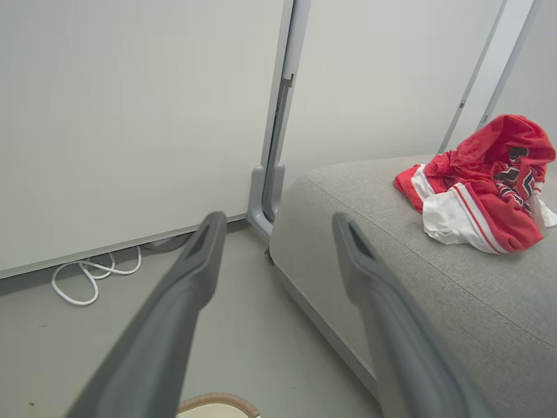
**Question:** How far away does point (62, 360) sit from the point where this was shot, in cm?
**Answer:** about 52.4 centimetres

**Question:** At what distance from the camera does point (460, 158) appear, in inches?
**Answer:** about 16.4 inches

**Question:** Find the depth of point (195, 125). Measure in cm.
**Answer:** about 66.7 centimetres

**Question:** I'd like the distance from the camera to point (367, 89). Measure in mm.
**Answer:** about 936 millimetres

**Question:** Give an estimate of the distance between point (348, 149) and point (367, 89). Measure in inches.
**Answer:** about 8.7 inches

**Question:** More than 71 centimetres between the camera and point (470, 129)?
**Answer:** yes

